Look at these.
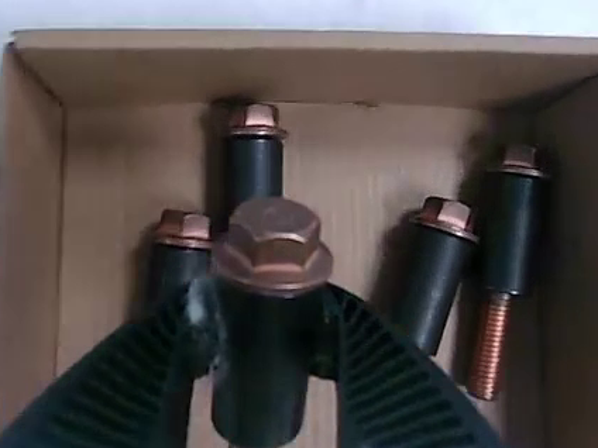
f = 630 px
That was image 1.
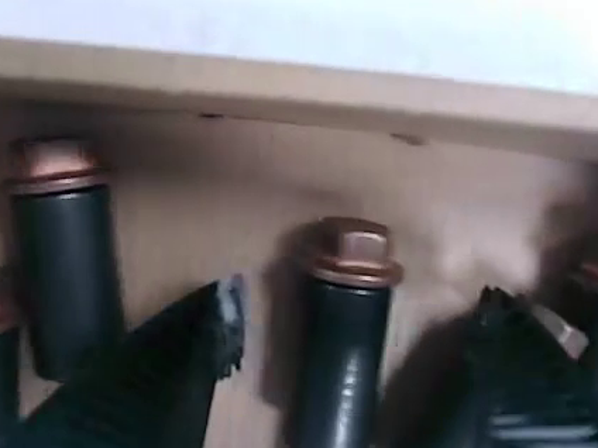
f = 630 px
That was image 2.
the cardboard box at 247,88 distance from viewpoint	7.7 cm
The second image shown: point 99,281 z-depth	12.7 cm
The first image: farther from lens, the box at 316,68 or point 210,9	Point 210,9
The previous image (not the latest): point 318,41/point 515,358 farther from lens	Point 515,358
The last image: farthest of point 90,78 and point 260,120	Point 260,120
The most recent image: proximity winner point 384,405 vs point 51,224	Point 51,224
